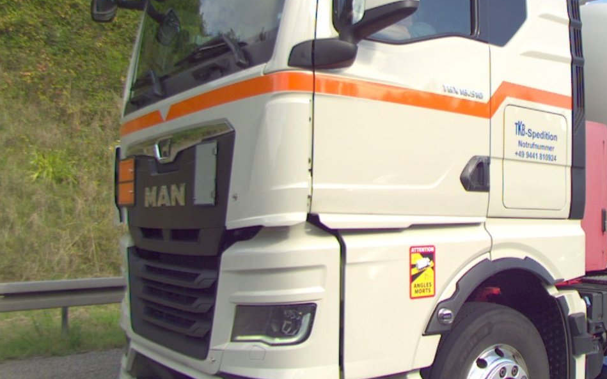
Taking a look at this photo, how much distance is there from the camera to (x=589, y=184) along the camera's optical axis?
433 centimetres

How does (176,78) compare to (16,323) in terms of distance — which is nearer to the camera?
(176,78)

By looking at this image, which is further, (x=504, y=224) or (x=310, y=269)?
(x=504, y=224)

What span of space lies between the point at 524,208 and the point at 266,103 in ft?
5.26

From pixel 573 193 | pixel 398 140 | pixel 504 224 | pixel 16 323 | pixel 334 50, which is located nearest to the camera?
pixel 334 50

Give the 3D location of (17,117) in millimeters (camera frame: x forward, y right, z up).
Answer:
(15471, -6298, 1526)

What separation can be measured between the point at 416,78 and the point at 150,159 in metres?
1.92

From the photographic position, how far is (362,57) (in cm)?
285

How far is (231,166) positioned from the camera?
10.6ft

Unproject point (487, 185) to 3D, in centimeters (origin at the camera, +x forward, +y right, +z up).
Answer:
(335, 100, 2)

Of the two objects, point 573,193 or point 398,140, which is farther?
point 573,193

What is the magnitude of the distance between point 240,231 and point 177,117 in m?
1.12

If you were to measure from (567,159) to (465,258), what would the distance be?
3.58 feet

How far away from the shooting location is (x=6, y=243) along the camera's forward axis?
11.4 metres

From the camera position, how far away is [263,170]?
9.90 feet

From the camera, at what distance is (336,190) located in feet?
9.43

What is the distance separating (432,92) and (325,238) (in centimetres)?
92

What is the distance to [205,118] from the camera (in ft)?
11.4

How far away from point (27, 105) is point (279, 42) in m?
14.6

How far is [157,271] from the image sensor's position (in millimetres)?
4123

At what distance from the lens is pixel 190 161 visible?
366 cm

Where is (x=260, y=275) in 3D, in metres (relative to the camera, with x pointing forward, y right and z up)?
(3.04, -0.20, -0.39)

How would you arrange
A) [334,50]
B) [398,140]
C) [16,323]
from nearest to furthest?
[334,50] < [398,140] < [16,323]
